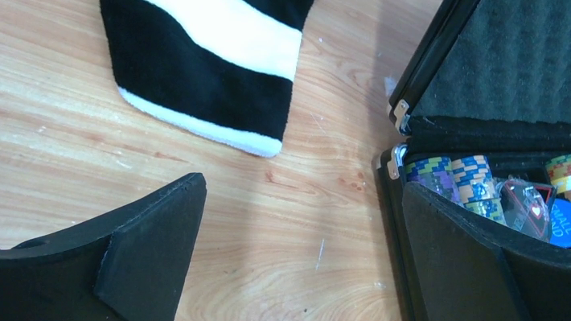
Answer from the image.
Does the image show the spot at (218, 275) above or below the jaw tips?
The spot at (218, 275) appears below the jaw tips in the image.
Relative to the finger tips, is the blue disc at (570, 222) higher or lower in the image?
The blue disc at (570, 222) is lower in the image.
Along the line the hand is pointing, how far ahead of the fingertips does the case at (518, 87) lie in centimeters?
Around 14.9 cm forward.
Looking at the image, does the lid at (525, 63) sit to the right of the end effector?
yes
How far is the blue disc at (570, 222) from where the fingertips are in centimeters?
Something like 30.2 cm.
